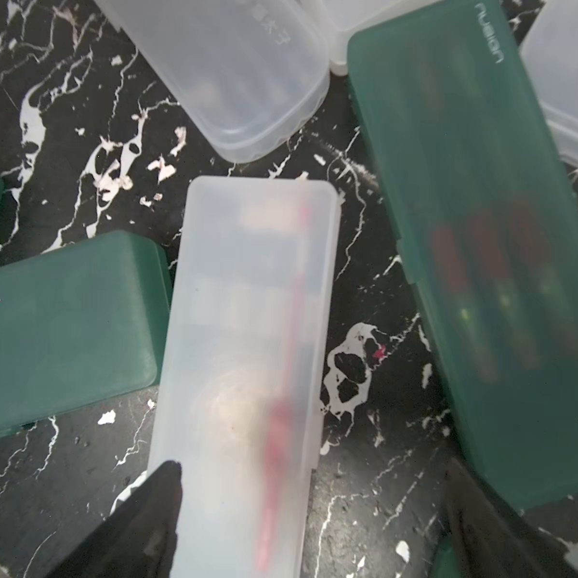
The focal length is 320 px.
Say the move that gets the fingers lined up with the frosted pencil case at 246,326.
1. 2.9 cm left, 1.6 cm up
2. 2.9 cm right, 1.6 cm up
1

which direction should the robot hand go, and how much, to face the dark green case at 506,250 straight on
1. 8.1 cm right, 4.1 cm down
2. 8.1 cm right, 4.1 cm up
3. 8.1 cm left, 4.1 cm down
4. 8.1 cm left, 4.1 cm up
2

Estimate the distance from the camera to the frosted pencil case at 246,326.
1. 43.5 cm
2. 13.5 cm
3. 29.5 cm
4. 20.0 cm
2

